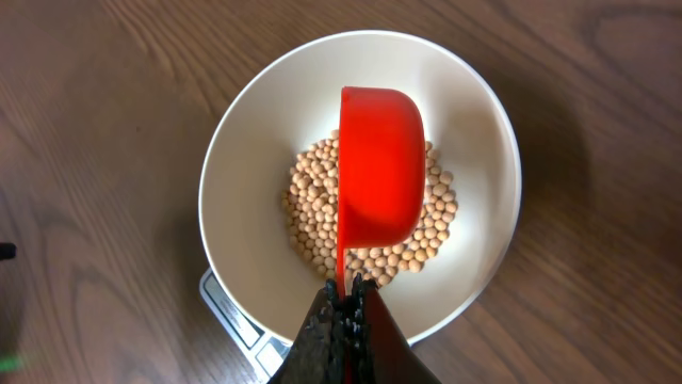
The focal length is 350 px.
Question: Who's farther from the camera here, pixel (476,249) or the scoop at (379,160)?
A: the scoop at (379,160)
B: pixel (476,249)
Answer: B

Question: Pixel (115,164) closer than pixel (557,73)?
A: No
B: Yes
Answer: A

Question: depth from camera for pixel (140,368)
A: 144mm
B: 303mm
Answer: B

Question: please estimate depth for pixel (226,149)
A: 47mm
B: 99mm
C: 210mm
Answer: C

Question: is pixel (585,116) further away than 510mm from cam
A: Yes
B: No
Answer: B

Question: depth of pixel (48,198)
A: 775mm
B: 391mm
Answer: B

